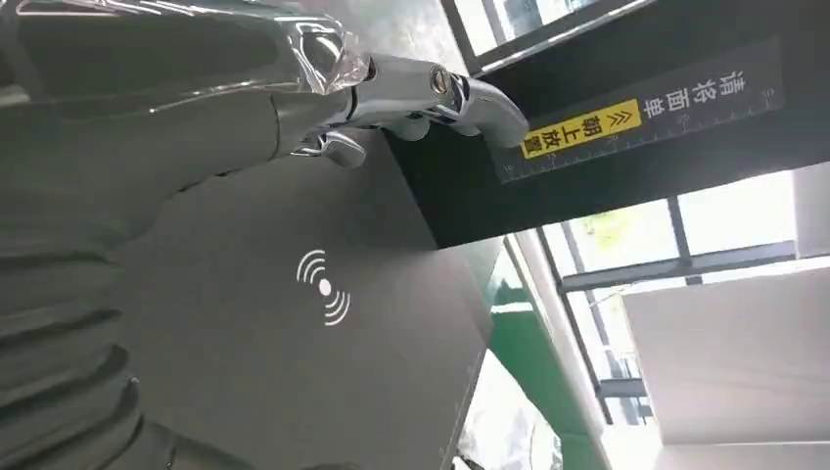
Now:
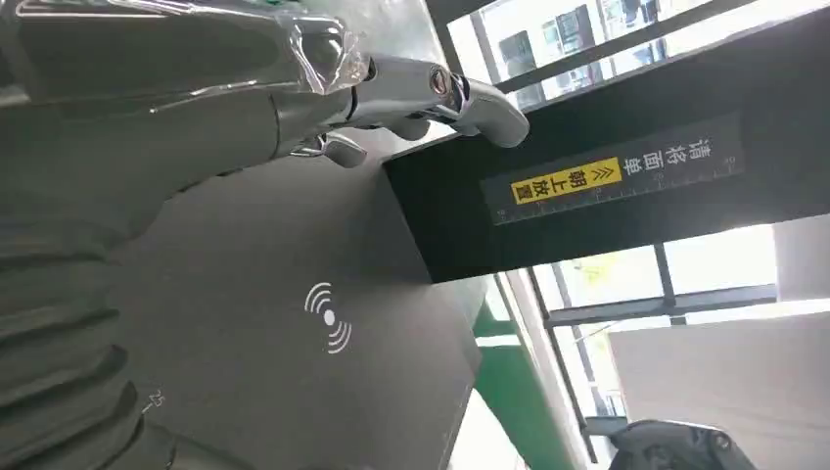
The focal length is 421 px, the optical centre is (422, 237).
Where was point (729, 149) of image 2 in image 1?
[767, 81]
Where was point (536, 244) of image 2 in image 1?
[546, 202]
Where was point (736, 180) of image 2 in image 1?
[774, 117]
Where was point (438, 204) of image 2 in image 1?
[439, 163]
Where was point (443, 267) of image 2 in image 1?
[449, 231]
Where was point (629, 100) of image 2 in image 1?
[650, 31]
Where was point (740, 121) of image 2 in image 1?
[781, 46]
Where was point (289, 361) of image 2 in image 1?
[281, 335]
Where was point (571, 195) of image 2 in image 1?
[584, 145]
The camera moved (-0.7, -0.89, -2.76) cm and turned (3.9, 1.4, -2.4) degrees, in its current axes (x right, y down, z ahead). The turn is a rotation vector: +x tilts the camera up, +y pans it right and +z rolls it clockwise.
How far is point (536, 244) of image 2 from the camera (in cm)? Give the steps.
In image 1: (546, 202)
Lens distortion: small
Corrected for the turn = (546, 202) rotated by (-3.9, -1.4, 2.4) degrees = (535, 236)
Disparity in y = 236 - 244 = -8 px, too small to triangulate
Depth by eye ≈ 41.3 cm
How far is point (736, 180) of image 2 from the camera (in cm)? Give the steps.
In image 1: (774, 117)
Lens distortion: small
Corrected for the turn = (774, 117) rotated by (-3.9, -1.4, 2.4) degrees = (756, 163)
Disparity in x = 756 - 736 = 20 px
Pixels from centre = 756 - 422 = 334 px
Depth = (focal length · move right - pixels from centre · move ahead) / disparity = (421 · (-0.7) - 334 · (-2.76)) / 20 = (-294.7 - (-921.84)) / 20 = 627.14 / 20 = 31.4 cm
